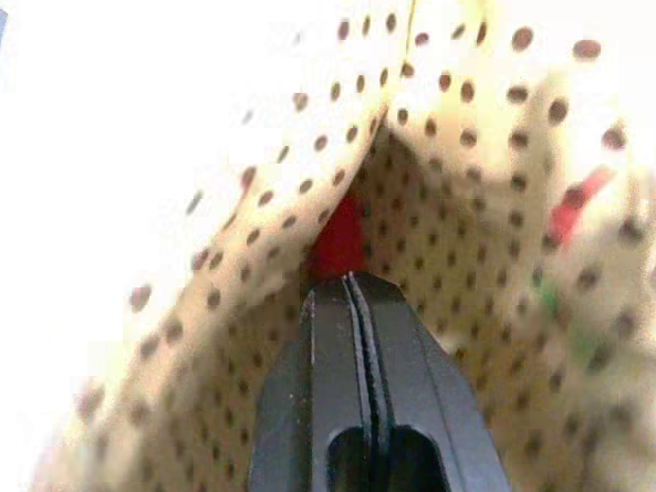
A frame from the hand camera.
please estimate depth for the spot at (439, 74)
about 8.2 cm
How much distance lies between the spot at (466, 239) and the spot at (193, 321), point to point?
about 5.8 cm
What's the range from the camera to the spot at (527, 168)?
about 7.1 cm
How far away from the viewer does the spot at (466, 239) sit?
about 9.3 cm
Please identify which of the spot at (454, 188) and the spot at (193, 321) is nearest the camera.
the spot at (193, 321)
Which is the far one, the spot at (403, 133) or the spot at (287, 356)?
the spot at (403, 133)
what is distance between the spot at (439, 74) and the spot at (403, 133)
about 1.4 cm
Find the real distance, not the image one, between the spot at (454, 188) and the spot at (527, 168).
about 2.0 cm
